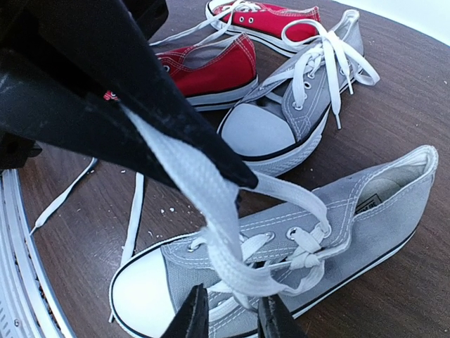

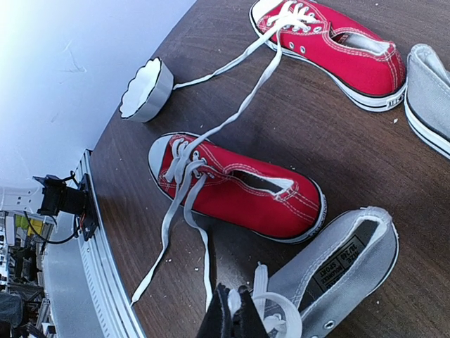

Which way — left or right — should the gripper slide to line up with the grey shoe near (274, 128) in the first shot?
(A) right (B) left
(A) right
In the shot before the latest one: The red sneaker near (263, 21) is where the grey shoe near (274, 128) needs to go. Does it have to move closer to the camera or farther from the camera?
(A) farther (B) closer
(A) farther
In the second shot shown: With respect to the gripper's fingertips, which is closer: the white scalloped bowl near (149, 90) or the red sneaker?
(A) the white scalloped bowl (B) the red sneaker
(B) the red sneaker
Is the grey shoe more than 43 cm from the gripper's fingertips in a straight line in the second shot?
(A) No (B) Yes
(A) No
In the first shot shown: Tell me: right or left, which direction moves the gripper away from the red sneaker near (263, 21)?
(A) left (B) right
(A) left
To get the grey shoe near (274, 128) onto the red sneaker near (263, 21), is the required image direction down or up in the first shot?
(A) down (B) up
(B) up
